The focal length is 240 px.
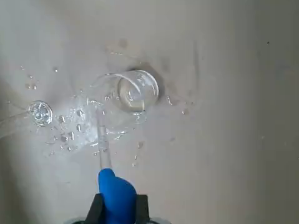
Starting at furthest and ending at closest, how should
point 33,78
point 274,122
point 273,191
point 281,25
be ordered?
point 33,78 → point 273,191 → point 274,122 → point 281,25

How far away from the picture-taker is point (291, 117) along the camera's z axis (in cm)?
42.1

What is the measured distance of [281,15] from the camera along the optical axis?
39.1 cm

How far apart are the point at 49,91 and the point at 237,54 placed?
0.38m

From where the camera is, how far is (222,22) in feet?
1.35

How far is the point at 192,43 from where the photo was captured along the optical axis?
42.9 cm

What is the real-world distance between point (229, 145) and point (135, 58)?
9.43 inches

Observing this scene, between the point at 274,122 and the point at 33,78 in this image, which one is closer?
the point at 274,122

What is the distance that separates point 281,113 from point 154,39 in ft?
0.83

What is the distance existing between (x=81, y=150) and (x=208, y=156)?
0.28 meters

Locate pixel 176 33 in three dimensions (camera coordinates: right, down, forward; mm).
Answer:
(48, -137, 432)

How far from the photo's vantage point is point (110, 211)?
0.442 feet

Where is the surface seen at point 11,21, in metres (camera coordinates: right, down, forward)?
(-0.294, -0.192, 0.500)

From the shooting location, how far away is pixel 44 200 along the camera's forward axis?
600 millimetres

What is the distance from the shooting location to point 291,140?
0.43m

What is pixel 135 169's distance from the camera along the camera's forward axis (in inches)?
20.34

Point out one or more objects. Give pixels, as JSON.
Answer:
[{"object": "short wide beaker", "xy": [133, 92]}]

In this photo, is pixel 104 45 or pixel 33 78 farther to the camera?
pixel 33 78
